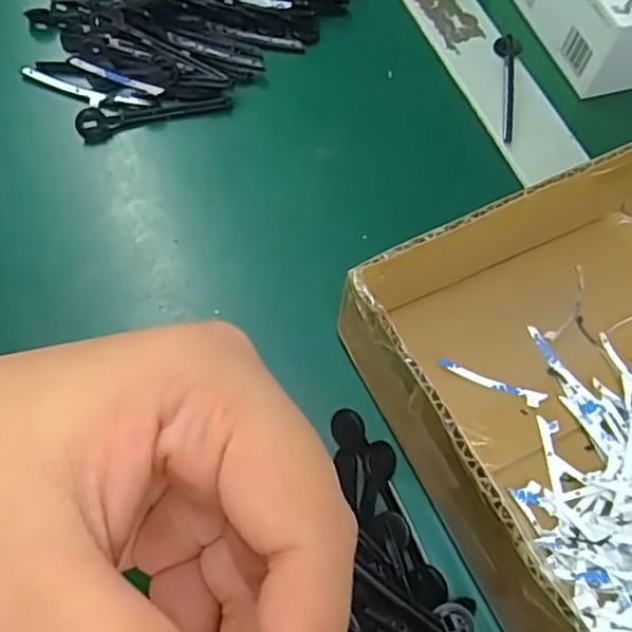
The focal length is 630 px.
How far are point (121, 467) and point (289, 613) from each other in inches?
1.49

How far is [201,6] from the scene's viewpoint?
1.083ft

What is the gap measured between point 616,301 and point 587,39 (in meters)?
0.15

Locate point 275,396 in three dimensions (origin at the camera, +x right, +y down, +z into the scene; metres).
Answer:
(-0.008, 0.015, 0.119)

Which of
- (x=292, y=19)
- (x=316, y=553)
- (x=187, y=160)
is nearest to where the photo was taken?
(x=316, y=553)

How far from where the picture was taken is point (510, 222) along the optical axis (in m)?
0.24

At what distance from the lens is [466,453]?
189 mm

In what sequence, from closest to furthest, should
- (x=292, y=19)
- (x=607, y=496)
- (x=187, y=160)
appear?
(x=607, y=496), (x=187, y=160), (x=292, y=19)

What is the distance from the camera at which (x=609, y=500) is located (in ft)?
0.75

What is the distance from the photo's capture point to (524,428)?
0.800 feet

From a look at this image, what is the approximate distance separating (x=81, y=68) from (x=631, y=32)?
0.27m

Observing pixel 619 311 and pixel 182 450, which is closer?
pixel 182 450

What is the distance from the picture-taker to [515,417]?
0.24m

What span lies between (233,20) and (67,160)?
4.62 inches

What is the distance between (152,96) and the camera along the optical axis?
1.015ft

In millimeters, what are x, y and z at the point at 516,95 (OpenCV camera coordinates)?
(105, -115, 328)

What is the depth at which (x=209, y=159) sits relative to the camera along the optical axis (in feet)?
0.99

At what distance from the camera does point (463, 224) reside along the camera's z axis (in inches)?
8.95

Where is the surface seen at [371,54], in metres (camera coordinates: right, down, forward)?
(0.029, -0.138, 0.331)

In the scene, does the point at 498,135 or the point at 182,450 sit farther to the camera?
the point at 498,135

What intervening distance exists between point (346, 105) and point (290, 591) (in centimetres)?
26.4

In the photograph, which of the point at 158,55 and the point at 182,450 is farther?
the point at 158,55
